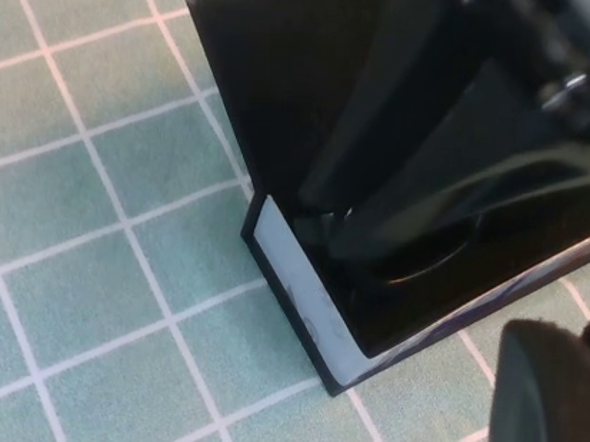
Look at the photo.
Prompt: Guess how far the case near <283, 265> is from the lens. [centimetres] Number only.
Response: 28.5

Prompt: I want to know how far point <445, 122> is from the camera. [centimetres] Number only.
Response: 20.4

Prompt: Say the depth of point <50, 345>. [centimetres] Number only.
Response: 28.6

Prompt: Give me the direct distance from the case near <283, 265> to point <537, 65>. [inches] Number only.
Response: 4.9

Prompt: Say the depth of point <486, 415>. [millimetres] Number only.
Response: 299

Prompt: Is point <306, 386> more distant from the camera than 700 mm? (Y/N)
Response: N.

